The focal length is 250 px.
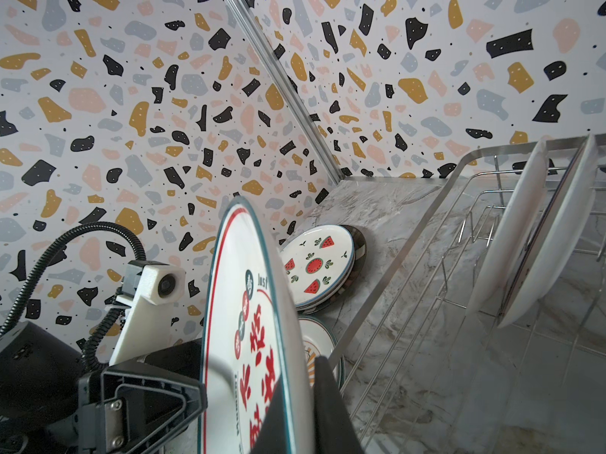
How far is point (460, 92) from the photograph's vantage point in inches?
16.90

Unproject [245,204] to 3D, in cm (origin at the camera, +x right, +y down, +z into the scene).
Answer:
(-2.9, -1.1, 12.9)

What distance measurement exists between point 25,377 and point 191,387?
140 millimetres

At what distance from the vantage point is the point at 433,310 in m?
0.36

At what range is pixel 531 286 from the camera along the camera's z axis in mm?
191

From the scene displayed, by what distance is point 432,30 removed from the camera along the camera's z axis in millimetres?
398

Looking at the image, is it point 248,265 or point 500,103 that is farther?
point 500,103

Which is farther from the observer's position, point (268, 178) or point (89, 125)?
point (268, 178)

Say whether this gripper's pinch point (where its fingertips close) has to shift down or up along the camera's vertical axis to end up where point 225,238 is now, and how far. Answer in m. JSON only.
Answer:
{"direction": "up", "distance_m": 0.043}

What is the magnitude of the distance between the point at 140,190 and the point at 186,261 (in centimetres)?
20.6

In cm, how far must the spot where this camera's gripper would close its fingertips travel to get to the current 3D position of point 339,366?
29.7

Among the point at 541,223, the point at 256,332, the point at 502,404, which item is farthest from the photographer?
the point at 502,404

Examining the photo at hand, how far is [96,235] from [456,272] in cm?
75.9

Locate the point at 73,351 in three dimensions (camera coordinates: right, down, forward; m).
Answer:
(-0.204, 0.103, 0.230)

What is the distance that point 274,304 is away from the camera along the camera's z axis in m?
0.08

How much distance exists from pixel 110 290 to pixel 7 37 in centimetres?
52.1

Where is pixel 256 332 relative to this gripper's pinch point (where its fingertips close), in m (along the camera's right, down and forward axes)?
(-0.030, 0.008, 0.055)

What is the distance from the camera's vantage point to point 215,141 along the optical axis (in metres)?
0.70

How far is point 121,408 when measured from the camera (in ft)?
0.59

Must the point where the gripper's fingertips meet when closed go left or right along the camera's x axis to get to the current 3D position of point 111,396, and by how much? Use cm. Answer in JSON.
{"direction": "left", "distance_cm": 13.8}

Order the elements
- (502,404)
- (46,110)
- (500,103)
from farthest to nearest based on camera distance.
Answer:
(46,110) > (500,103) > (502,404)

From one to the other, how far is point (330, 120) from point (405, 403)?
64.4 centimetres

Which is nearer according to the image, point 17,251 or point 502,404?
point 502,404

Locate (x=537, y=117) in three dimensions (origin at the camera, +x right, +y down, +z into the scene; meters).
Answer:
(0.351, -0.153, 0.374)

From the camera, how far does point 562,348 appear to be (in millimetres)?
252

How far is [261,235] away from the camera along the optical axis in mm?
100

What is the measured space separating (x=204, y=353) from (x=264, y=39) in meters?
0.74
